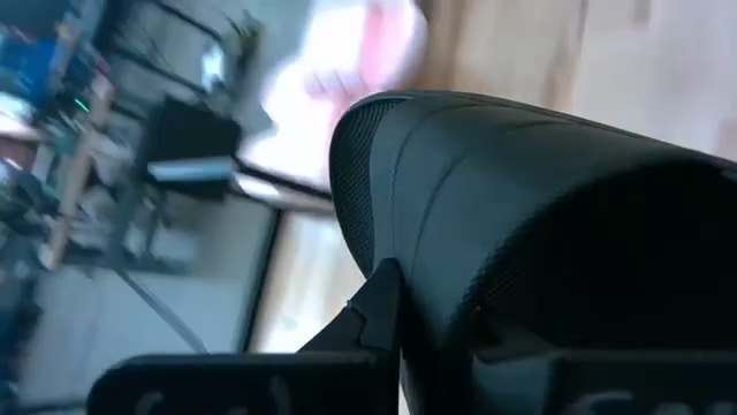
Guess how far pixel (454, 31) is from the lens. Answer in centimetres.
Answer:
41.7 centimetres
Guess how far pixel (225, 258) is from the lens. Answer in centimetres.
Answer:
216.6 centimetres
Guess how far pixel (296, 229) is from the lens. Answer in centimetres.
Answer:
49.2 centimetres
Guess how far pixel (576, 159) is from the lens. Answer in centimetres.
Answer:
7.0 centimetres
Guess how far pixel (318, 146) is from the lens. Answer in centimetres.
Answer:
38.2 centimetres
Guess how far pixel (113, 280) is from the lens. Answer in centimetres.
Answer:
287.4 centimetres
